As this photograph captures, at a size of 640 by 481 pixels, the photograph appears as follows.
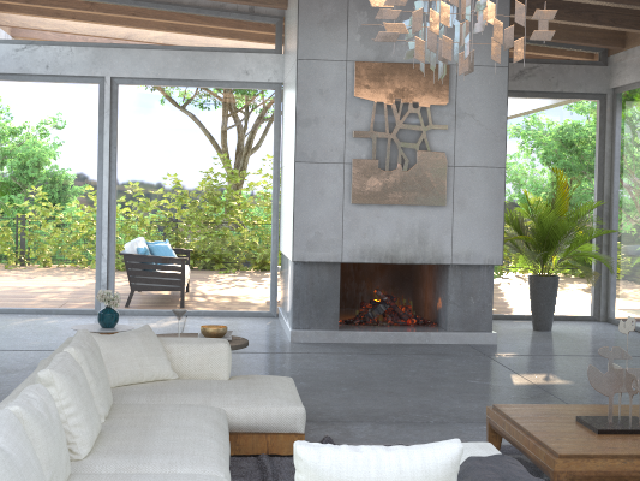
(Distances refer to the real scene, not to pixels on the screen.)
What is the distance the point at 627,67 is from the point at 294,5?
4002 mm

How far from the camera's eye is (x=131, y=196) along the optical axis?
12.1m

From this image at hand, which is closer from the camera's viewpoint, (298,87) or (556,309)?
(298,87)

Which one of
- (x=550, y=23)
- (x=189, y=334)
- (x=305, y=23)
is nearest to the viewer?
(x=189, y=334)

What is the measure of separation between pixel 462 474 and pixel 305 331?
6738mm

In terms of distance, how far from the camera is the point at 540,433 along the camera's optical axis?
476 cm

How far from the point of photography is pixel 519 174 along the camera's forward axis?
12479mm

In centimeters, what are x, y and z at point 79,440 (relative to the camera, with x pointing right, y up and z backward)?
(-96, -80, -429)

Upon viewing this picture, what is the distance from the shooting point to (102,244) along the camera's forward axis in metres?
12.0

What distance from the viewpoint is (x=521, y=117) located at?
40.9ft

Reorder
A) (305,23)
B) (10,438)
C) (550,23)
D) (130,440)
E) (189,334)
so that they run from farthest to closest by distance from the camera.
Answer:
(550,23)
(305,23)
(189,334)
(130,440)
(10,438)

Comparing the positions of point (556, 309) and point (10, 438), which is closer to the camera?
point (10, 438)

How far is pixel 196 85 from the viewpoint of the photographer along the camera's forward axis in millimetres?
12043

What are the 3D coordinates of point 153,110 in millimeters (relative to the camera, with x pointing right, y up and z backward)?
(-1891, 1477, -12044)

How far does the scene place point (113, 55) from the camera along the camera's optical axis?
11.9m

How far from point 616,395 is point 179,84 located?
6367 millimetres

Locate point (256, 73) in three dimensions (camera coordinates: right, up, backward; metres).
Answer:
(-0.72, 1.89, -12.08)

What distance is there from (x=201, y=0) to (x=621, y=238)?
550 cm

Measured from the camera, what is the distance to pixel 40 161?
11953 millimetres

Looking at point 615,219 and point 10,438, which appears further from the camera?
point 615,219

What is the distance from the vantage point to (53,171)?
471 inches

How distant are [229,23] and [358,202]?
3207 millimetres

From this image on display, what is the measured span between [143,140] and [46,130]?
1.09 m
